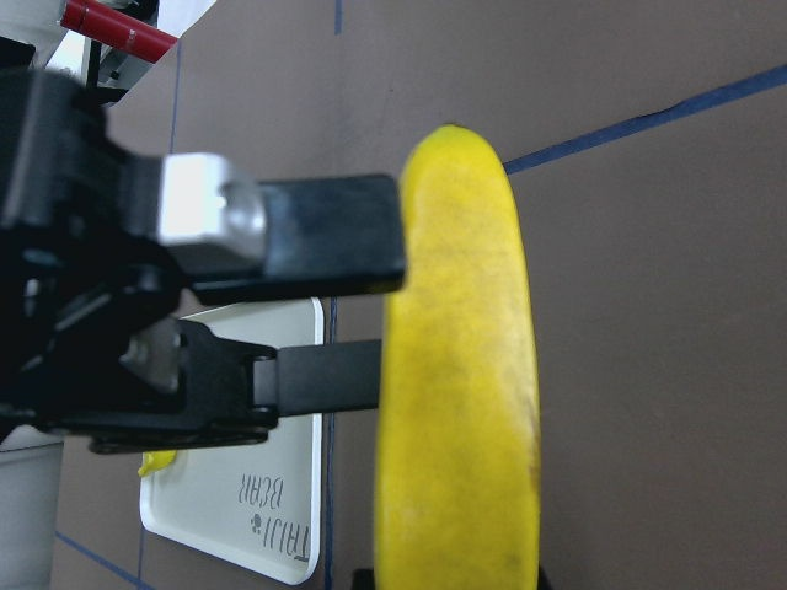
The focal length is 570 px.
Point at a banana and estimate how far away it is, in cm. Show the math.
Position in the image: (458, 500)
Opposite edges: (383, 357), (535, 357)
Span in pixels = 535 - 383 = 152 px
Physical span ≈ 3.2 cm
Distance = focal length * physical span / span in pixels = 570 * 3.2 / 152 = 12.0 cm
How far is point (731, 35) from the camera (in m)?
0.306
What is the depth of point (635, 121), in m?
0.339
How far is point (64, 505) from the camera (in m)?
1.004
